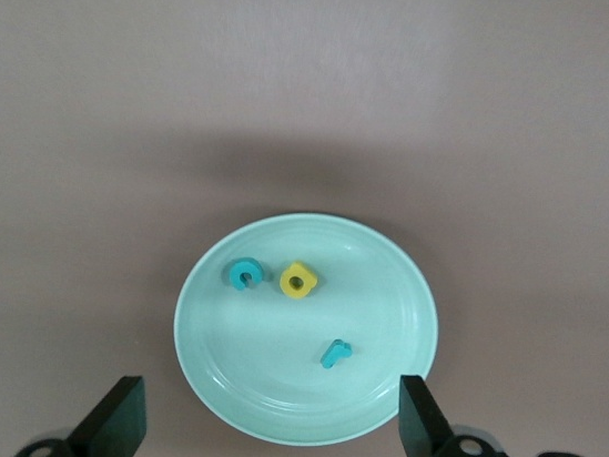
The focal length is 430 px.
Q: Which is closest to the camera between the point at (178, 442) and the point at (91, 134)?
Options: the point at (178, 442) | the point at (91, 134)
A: the point at (91, 134)
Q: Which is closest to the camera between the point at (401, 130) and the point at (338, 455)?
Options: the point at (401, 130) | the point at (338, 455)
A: the point at (401, 130)
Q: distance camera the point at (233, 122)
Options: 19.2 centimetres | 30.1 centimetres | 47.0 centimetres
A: 30.1 centimetres
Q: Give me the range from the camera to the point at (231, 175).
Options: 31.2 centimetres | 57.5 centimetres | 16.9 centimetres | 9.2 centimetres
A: 31.2 centimetres
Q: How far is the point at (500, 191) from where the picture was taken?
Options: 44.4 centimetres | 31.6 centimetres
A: 31.6 centimetres
